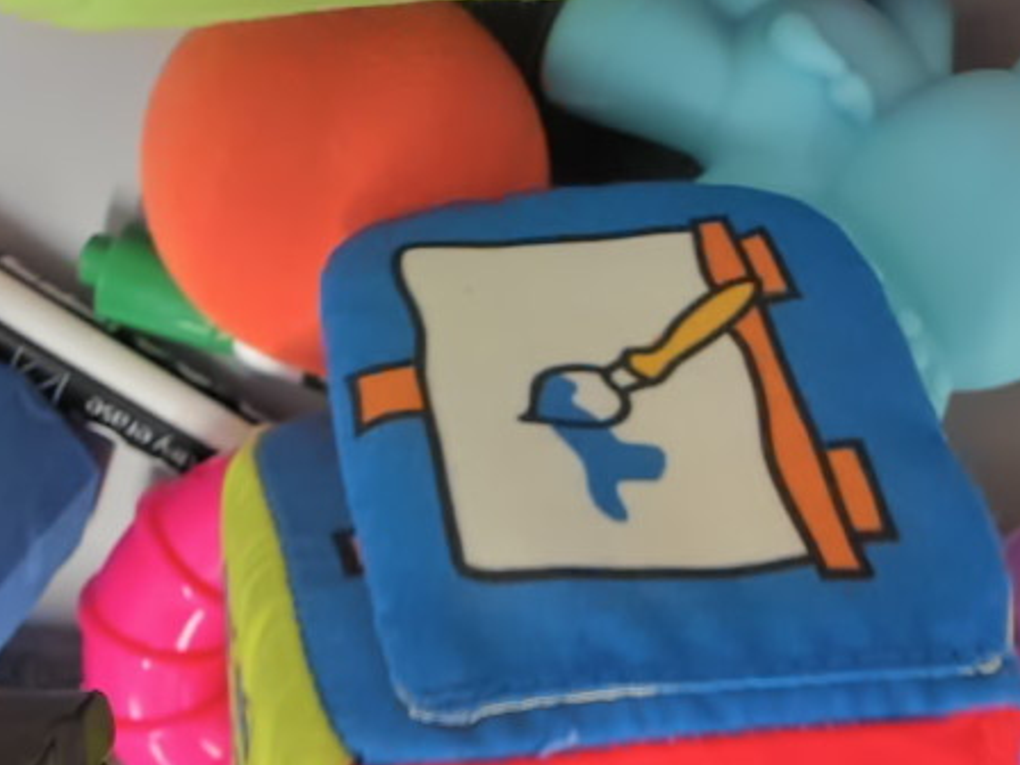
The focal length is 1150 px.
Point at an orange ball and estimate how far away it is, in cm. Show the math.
Location: (301, 133)
Edge pixels: (171, 272), (475, 21)
Apparent size = sqrt((475 - 171)^2 + (272 - 21)^2) = 394 px
Actual size ≈ 5.6 cm
Distance = focal length * actual size / apparent size = 1150 * 5.6 / 394 = 16.3 cm
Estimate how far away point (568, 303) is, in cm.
13.9
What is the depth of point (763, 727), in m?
0.11
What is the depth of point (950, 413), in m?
0.22
